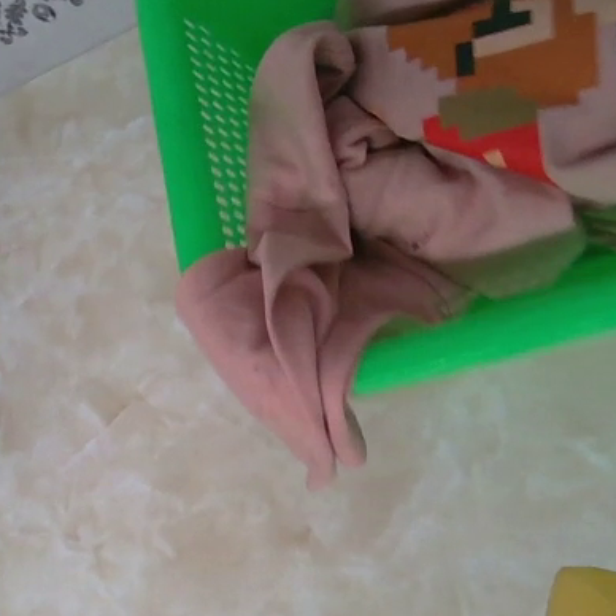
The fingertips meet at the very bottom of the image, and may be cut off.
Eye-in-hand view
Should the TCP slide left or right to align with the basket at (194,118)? Left.
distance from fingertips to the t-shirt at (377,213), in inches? 8.1 inches.
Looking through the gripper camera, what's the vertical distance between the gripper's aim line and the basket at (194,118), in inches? Up by 2.0 inches.
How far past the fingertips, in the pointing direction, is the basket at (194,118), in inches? 9.0 inches.
